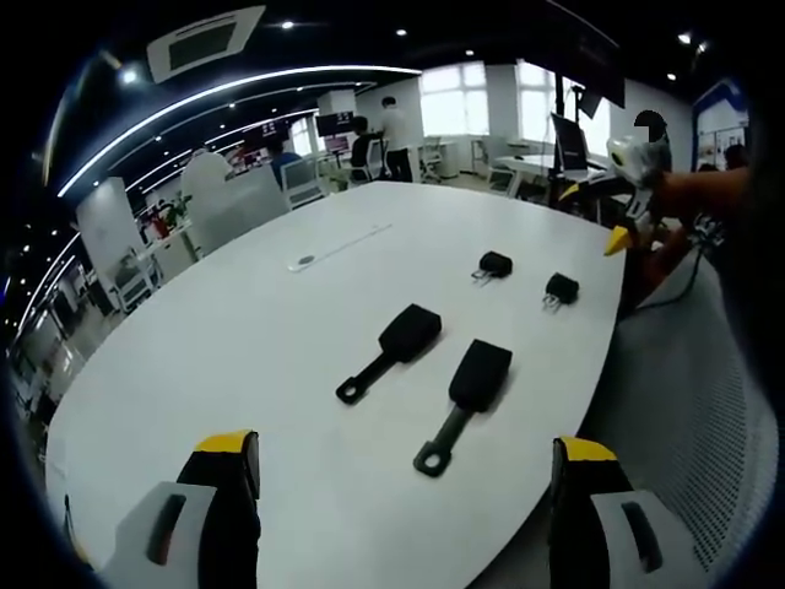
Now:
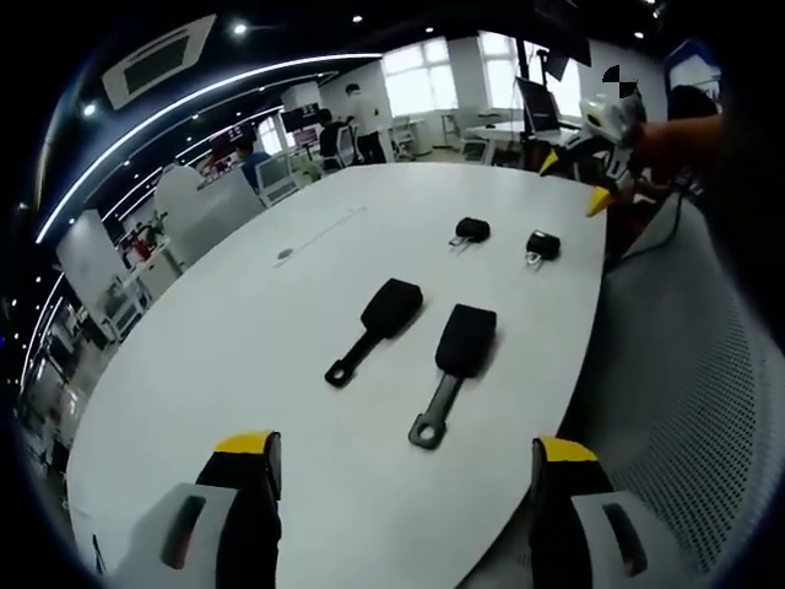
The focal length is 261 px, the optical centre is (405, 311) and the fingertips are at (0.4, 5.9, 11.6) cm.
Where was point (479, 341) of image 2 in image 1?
[493, 377]
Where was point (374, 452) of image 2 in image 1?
[378, 472]
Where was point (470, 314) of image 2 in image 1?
[487, 351]
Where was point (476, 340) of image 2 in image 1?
[490, 376]
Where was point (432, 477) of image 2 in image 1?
[434, 504]
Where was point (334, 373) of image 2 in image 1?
[345, 390]
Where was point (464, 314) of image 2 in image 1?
[481, 350]
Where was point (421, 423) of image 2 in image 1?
[427, 451]
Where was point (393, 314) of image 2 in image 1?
[410, 340]
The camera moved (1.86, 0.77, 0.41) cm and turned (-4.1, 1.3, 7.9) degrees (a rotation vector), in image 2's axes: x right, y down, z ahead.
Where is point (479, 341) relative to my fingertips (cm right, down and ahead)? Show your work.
In image 1: (493, 377)
Lens distortion: too large to triangulate
Depth by eye ≈ 25.1 cm
Right of the camera ≈ 7.4 cm
Down from the camera ≈ 2.9 cm
Offset = (right, down, depth) − fingertips = (7.4, 2.9, 25.1) − (0.4, 5.9, 11.6) = (7.0, -3.0, 13.5) cm
Between the fingers? no
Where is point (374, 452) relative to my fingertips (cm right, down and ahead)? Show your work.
In image 1: (378, 472)
Lens distortion: too large to triangulate
Depth by eye ≈ 22.0 cm
Right of the camera ≈ -2.9 cm
Down from the camera ≈ 13.3 cm
Offset = (right, down, depth) − fingertips = (-2.9, 13.3, 22.0) − (0.4, 5.9, 11.6) = (-3.3, 7.4, 10.4) cm
Between the fingers? no
